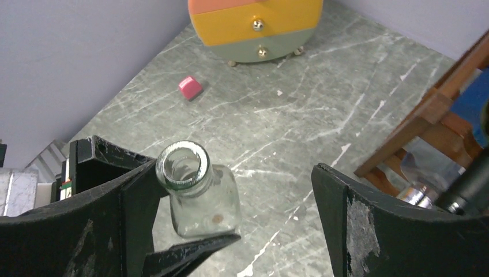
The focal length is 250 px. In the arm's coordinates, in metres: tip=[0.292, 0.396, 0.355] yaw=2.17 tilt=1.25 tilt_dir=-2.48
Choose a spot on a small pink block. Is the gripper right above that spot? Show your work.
Small pink block: pixel (190, 88)
Spot straight below the gripper: (277, 214)
Gap right in the image ≈ -0.178 m
Gap up in the image ≈ 0.261 m
Image right, in the arm's axes = (cos(yaw), sin(yaw)) = (cos(2.17), sin(2.17)) = (-0.564, 0.826)
Image up, in the arm's axes = (-sin(yaw), cos(yaw)) = (-0.826, -0.564)
Move = gap right · image right + gap up · image up = -0.178 · (-0.564, 0.826) + 0.261 · (-0.826, -0.564) = (-0.115, -0.294) m
Goal = tip + move = (0.292, 0.396) + (-0.115, -0.294) = (0.177, 0.102) m
Distance to move = √((-0.115)² + (-0.294)²) = 0.316 m
Lined up (within 0.02 m)? 0.316 ≥ 0.02, so no
